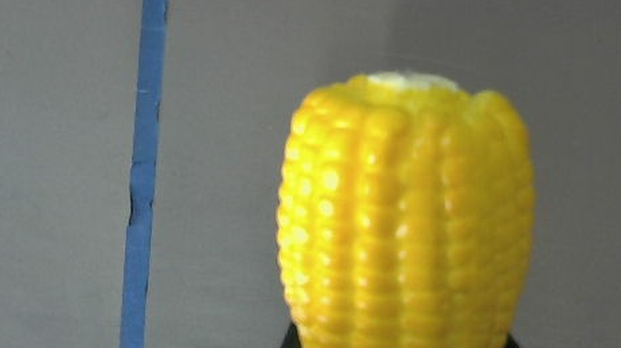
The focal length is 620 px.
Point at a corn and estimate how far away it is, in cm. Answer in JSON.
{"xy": [406, 211], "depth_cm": 10.8}
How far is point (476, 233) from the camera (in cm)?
11.0
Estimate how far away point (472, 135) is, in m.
0.112
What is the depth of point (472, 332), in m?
0.114
